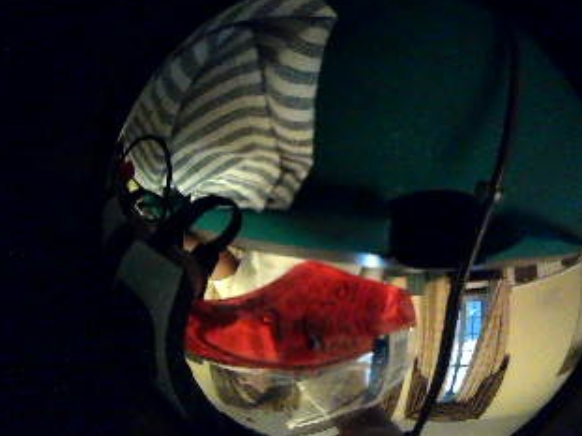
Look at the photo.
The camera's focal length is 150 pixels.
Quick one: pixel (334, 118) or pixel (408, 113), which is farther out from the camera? Pixel (334, 118) is farther.
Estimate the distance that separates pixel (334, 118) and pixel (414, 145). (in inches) I get 1.9 in.
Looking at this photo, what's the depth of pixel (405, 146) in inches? 2.4 in.
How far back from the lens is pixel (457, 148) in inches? I'd estimate 1.6 in.
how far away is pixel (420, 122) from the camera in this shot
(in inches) Pixel (420, 122) sits about 1.8 in away.
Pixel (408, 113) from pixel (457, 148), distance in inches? The distance is about 1.5 in.
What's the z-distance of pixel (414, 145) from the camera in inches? The camera is 2.3 in from pixel (414, 145).
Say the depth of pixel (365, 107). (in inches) 2.2 in.
